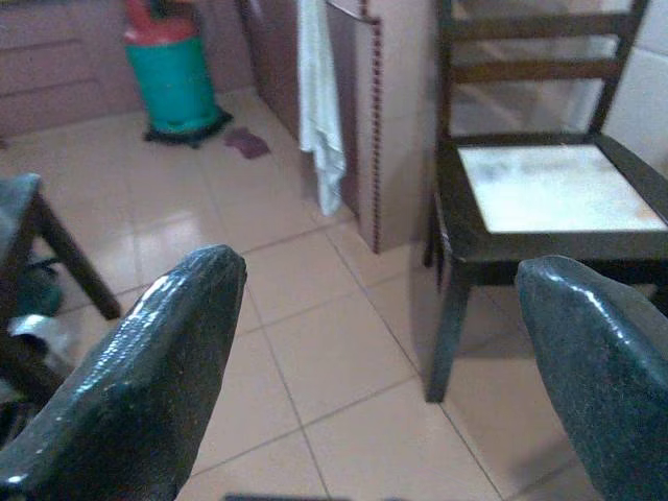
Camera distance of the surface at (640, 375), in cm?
6.1 cm
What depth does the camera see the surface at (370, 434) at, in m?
0.847 m
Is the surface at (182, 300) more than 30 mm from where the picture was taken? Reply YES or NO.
YES
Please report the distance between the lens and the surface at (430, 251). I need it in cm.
113.7 cm
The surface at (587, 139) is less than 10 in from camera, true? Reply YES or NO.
NO
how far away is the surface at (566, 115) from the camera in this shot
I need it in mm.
1149 mm
